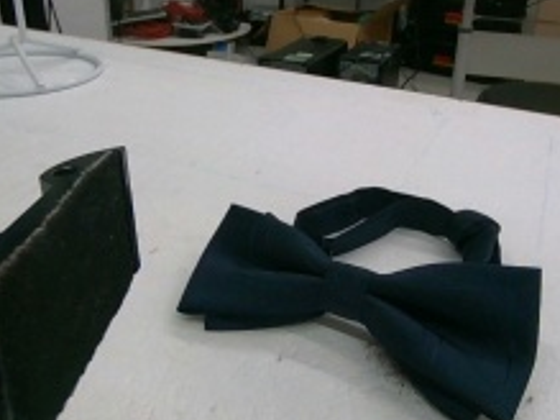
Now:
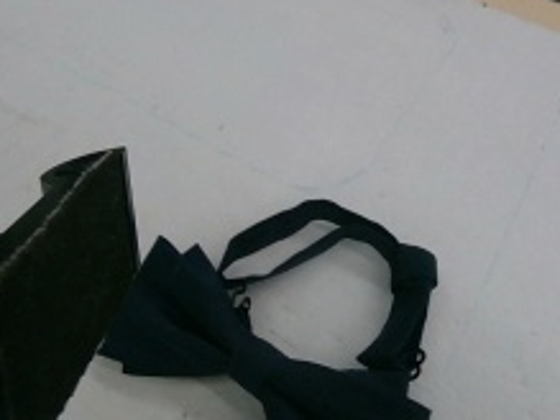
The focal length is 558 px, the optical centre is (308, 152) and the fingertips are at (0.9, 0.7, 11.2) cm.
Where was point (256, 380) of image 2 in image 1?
[359, 290]
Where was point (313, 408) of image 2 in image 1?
[420, 300]
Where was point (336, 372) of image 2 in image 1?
[437, 263]
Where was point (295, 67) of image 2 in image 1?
[314, 136]
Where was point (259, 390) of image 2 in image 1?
[362, 300]
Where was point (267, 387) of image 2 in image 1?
[369, 295]
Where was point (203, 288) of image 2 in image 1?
[287, 231]
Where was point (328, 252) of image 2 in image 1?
[385, 237]
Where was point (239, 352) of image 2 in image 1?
[336, 272]
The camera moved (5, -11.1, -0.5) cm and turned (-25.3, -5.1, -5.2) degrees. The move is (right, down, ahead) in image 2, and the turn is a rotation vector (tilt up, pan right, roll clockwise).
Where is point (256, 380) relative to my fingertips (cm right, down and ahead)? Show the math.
Match in image 1: (359, 290)
Lens distortion: small
Without the rotation = (359, 290) rotated by (25.3, 5.1, 5.2) degrees = (408, 46)
Shift in y = 46 − 380 = -334 px
Pixels from centre = 46 − 152 = -106 px
Depth = (focal length × move down − pixels from centre × move ahead) ÷ shift = (558 × (-11.1) − (-106) × (-0.5)) ÷ (-334) = (-6193.8 − 53) ÷ (-334) = -6246.8 ÷ (-334) = 18.7 cm
Right of the camera = (x − centre x) × depth ÷ focal length = (256 − 308) × 18.7 ÷ 558 = -1.7 cm
Down from the camera = (y − centre y) × depth ÷ focal length = (380 − 152) × 18.7 ÷ 558 = 7.6 cm
From the fingertips = (right, down, depth) − fingertips = (-1.7, 7.6, 18.7) − (0.9, 0.7, 11.2) = (-2.6, 6.9, 7.5) cm
If I closed now, would that point be between the fingertips? no
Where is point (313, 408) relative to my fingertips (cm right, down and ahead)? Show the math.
Match in image 1: (420, 300)
Lens distortion: small
Without the rotation = (420, 300) rotated by (25.3, 5.1, 5.2) degrees = (468, 62)
Shift in y = 62 − 408 = -346 px
Pixels from centre = 62 − 152 = -90 px
Depth = (focal length × move down − pixels from centre × move ahead) ÷ shift = (558 × (-11.1) − (-90) × (-0.5)) ÷ (-346) = (-6193.8 − 45) ÷ (-346) = -6238.8 ÷ (-346) = 18.0 cm
Right of the camera = (x − centre x) × depth ÷ focal length = (313 − 308) × 18.0 ÷ 558 = 0.2 cm
Down from the camera = (y − centre y) × depth ÷ focal length = (408 − 152) × 18.0 ÷ 558 = 8.3 cm
From the fingertips = (right, down, depth) − fingertips = (0.2, 8.3, 18.0) − (0.9, 0.7, 11.2) = (-0.7, 7.6, 6.8) cm
If I closed now, would that point be between the fingertips? no
